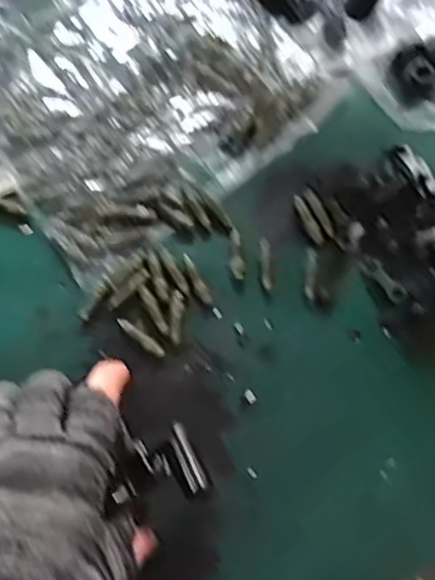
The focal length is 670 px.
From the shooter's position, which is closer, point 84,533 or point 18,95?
point 84,533

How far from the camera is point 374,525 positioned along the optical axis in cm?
34.4

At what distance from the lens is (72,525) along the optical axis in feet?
0.85

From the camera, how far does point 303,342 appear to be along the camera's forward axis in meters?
0.37

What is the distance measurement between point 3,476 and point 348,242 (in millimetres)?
217

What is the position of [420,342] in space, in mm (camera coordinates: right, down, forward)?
(110, 28, 369)

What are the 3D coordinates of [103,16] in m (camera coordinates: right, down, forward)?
(-0.069, -0.166, 0.393)

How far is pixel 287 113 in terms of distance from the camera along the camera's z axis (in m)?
0.39

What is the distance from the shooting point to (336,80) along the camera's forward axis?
398 millimetres

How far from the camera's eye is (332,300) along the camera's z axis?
37.4 centimetres

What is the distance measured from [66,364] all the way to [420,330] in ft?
0.63

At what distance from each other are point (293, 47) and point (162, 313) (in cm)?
18.4

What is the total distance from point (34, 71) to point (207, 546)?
0.28 m

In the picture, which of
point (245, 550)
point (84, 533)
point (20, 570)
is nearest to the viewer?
point (20, 570)

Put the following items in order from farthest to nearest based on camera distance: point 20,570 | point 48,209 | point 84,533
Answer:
point 48,209 → point 84,533 → point 20,570

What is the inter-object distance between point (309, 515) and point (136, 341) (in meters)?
0.12

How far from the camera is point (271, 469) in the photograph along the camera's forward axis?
1.144ft

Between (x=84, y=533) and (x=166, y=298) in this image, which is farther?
(x=166, y=298)

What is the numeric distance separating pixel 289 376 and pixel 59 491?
0.15 meters

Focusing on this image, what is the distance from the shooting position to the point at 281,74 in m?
0.39

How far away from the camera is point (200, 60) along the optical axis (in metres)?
0.39

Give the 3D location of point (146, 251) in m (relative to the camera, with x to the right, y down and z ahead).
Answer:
(-0.040, -0.022, 0.369)

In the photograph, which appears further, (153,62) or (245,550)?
(153,62)
